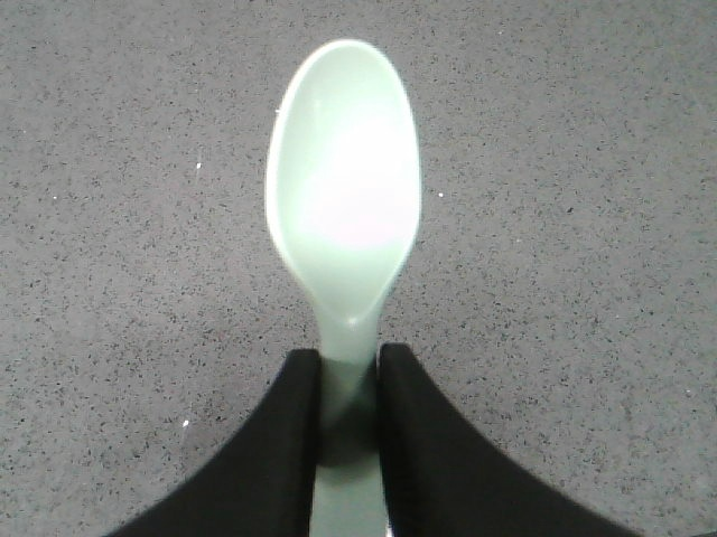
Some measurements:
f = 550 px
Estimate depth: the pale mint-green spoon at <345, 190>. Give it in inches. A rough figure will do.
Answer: It's roughly 4 inches from the lens.
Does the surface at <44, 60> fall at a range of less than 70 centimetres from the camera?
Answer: yes
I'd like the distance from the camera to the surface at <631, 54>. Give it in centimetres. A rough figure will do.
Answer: Maybe 52 centimetres.
